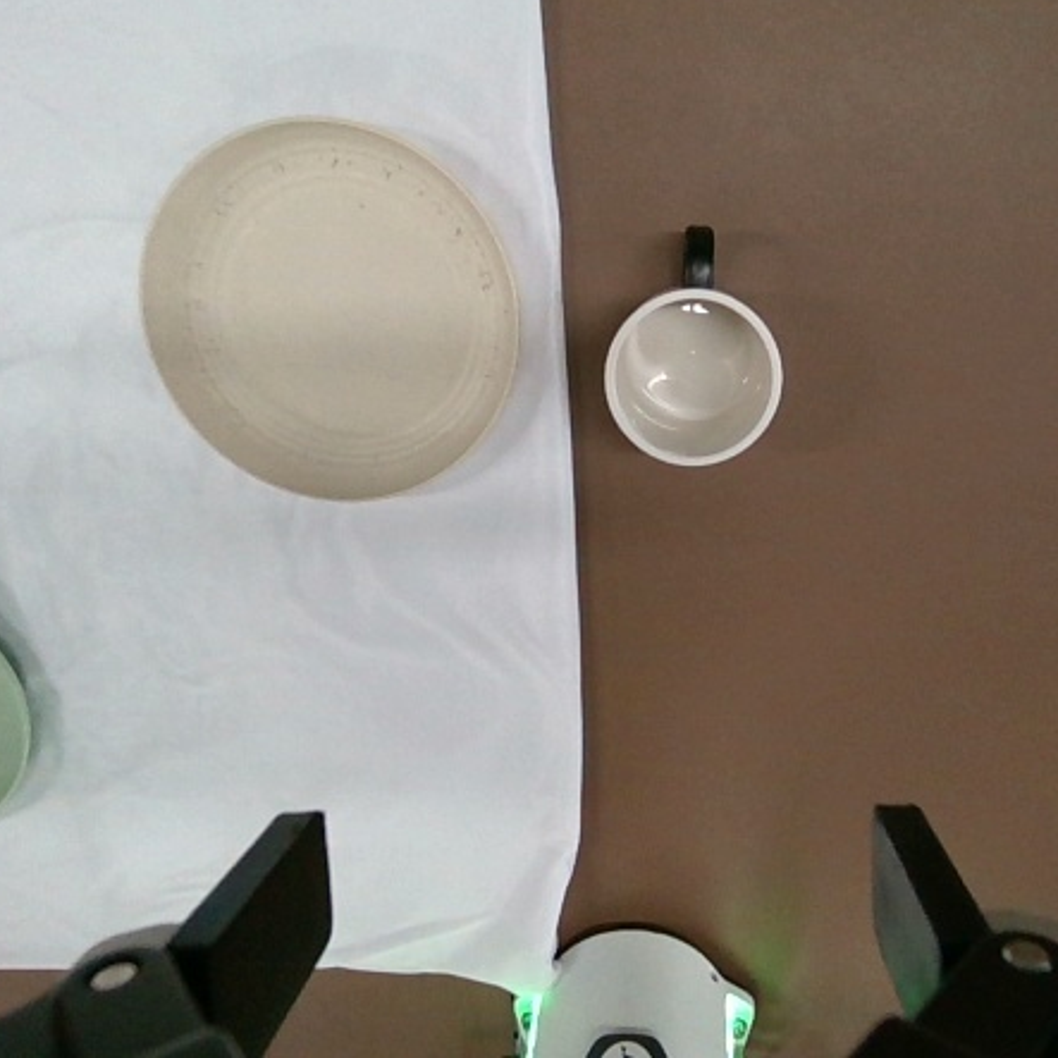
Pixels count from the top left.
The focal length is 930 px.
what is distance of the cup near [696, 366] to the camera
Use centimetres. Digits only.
57
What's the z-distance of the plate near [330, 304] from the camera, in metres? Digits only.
0.56
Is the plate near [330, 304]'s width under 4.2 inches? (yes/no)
No
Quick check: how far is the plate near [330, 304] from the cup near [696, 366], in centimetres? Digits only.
23
